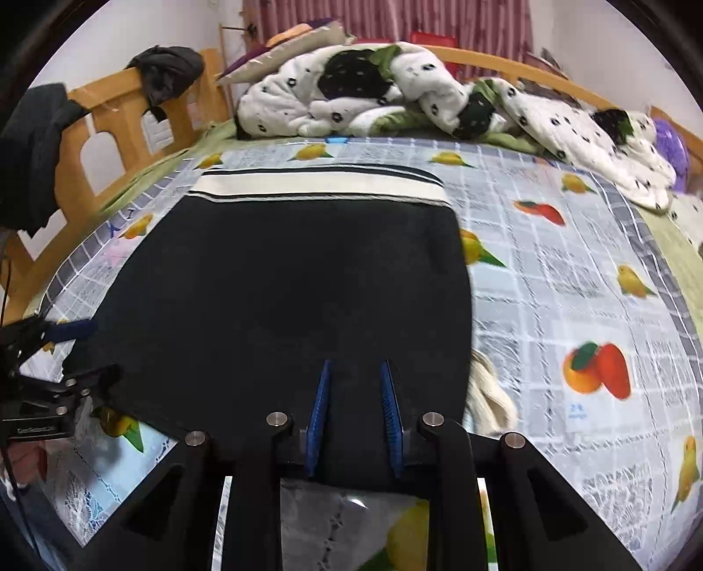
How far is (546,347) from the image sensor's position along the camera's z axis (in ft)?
0.544

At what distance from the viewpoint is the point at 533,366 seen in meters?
0.158

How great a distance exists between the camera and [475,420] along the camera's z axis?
0.458 feet

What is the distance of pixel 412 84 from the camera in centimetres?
39.8

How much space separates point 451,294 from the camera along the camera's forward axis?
0.509ft

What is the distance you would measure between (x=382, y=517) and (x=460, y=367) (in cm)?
9.0

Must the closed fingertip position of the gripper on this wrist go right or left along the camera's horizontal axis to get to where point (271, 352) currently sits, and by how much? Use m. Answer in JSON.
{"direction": "left", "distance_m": 0.047}

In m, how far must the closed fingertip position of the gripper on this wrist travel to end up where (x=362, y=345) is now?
0.016

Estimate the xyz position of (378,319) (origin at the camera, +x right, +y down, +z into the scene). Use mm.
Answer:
(12, 11, 147)

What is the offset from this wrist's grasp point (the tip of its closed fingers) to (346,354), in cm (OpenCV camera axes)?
(-0.6, -0.9, 0.6)

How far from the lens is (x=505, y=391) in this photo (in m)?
0.149

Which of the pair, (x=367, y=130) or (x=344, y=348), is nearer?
(x=344, y=348)

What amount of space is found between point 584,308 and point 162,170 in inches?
35.11

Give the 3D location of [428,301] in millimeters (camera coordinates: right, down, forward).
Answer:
(42, 1, 153)

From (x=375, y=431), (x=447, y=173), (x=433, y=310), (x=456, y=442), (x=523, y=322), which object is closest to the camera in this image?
(x=456, y=442)

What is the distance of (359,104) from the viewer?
18.00 inches

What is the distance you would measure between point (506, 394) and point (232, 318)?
183mm

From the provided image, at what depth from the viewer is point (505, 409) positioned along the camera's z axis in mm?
137

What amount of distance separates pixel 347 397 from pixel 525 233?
0.883ft

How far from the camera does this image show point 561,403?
0.135 metres

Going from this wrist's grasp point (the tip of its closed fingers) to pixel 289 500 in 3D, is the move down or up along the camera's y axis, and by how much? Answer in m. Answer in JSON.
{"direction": "down", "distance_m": 0.070}

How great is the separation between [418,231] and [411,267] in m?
0.034

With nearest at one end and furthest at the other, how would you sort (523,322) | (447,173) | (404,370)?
1. (404,370)
2. (523,322)
3. (447,173)

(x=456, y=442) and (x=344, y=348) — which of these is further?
(x=344, y=348)

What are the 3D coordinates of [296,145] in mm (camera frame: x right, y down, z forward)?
(-117, -303, 463)

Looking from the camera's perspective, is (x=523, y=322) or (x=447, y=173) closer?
(x=523, y=322)

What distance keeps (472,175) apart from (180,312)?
1.331ft
